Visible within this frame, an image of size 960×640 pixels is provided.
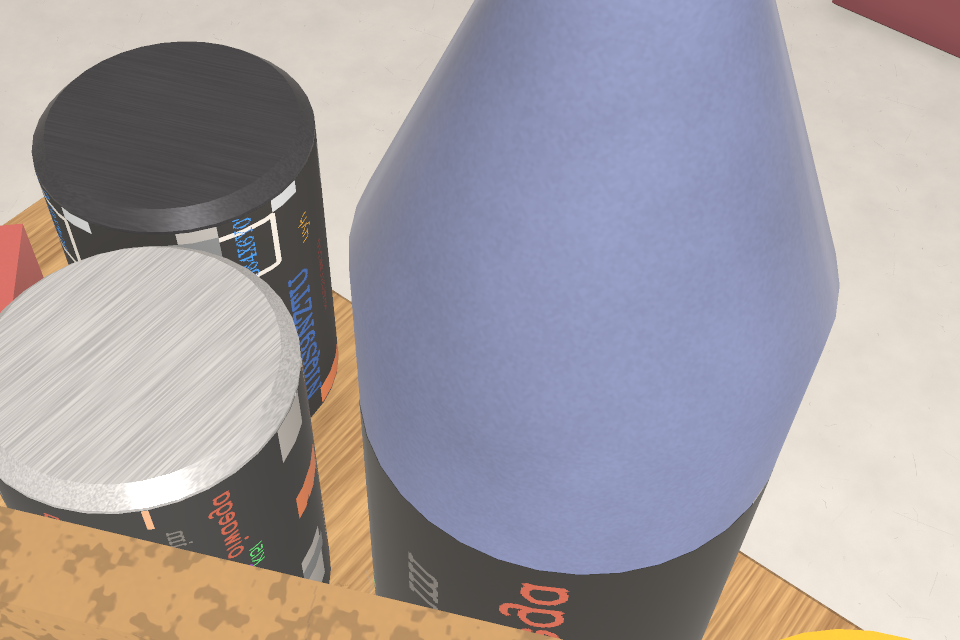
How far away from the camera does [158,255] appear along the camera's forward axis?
11.06 inches

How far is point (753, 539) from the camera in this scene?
3.448 feet

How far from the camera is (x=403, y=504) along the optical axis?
0.197 m

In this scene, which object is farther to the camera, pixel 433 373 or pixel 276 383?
pixel 276 383

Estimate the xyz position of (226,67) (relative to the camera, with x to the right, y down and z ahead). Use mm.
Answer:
(-70, -70, 325)

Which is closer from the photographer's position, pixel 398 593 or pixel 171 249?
pixel 398 593

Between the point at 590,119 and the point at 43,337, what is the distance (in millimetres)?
170

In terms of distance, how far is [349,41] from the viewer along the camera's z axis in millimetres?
1477

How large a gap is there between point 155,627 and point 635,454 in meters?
0.075

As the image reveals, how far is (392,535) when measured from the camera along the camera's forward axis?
21.3 cm

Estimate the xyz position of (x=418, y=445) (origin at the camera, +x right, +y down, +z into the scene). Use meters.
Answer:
(-0.009, 0.019, 0.178)

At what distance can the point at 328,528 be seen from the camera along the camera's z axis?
1.181ft

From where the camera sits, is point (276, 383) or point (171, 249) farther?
point (171, 249)

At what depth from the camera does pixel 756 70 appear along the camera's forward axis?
142mm

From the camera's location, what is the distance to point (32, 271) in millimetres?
400

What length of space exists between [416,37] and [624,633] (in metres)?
1.347

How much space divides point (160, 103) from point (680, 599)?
19.4 cm
